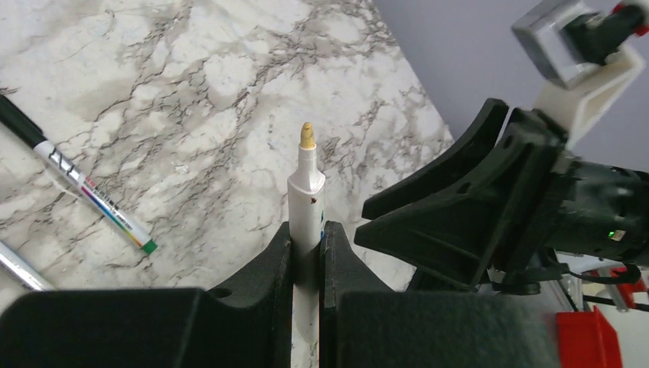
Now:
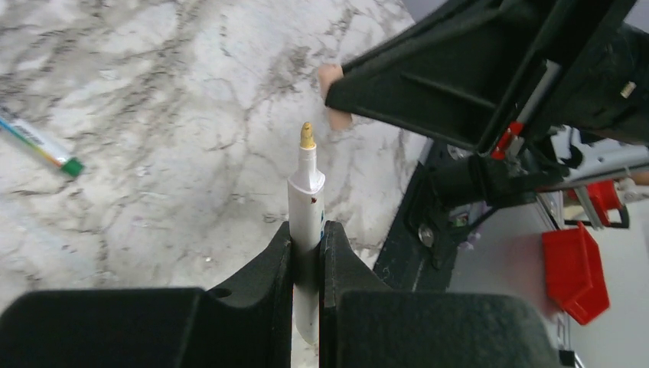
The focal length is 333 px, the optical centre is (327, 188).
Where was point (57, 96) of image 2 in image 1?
[144, 189]
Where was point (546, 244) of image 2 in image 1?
[560, 325]
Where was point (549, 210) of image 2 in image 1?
[566, 289]
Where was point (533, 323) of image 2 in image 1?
on the gripper
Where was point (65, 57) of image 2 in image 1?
[154, 157]
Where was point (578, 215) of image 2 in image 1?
[601, 291]
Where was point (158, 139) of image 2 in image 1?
[211, 222]
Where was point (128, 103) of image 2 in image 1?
[193, 192]
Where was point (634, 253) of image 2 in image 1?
out of view
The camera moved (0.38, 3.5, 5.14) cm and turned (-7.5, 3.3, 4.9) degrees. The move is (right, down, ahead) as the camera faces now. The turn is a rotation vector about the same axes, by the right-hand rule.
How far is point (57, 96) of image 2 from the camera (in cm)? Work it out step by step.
In image 1: (144, 189)
Lens distortion: small
Without the rotation = (144, 189) rotated by (7.5, -3.3, -4.9) degrees = (116, 162)
Disparity in y = 162 − 96 = 66 px
Pixels from centre = 162 − 188 = -26 px
Depth = (focal length × move down − pixels from centre × move ahead) / disparity = (333 × 3.5 − (-26) × 5.14) / 66 = (1165.5 − (-133.64)) / 66 = 1299.14 / 66 = 19.7 cm
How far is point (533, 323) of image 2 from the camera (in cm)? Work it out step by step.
In image 1: it moves with the camera, so can't triangulate
Depth by eye ≈ 3.2 cm
